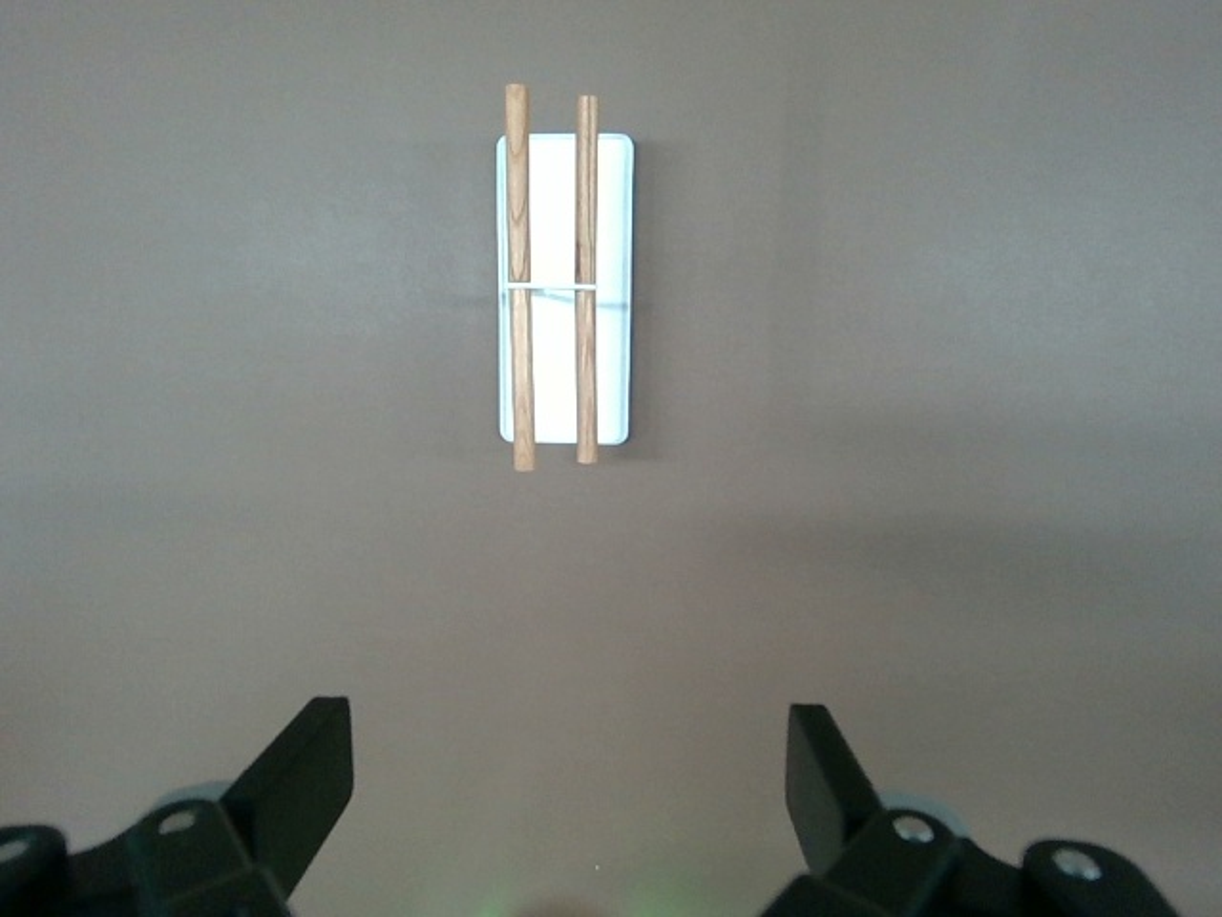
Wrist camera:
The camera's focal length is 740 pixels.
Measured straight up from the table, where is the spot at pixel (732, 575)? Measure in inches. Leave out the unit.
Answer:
0.0
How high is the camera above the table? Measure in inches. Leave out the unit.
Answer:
23.9
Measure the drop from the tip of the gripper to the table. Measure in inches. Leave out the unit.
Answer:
18.0
